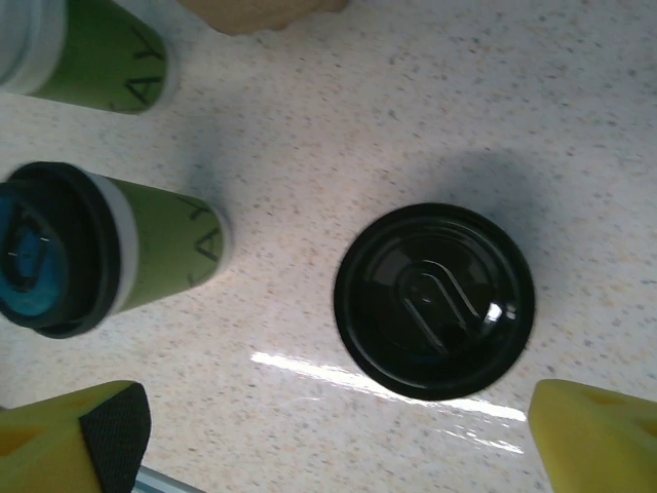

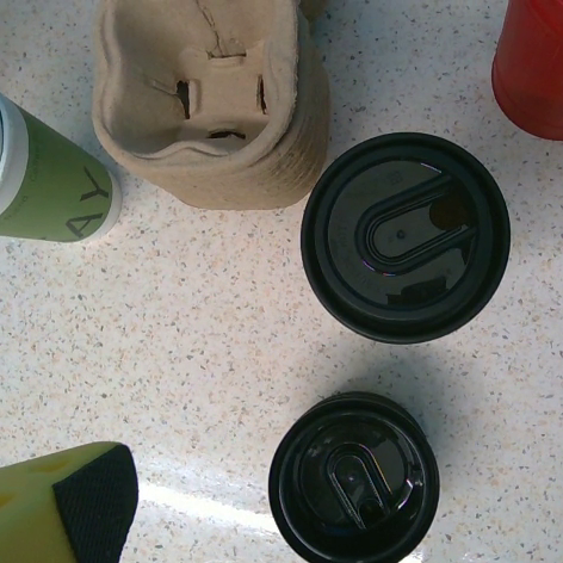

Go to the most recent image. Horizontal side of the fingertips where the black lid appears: right
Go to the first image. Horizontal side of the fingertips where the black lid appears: left
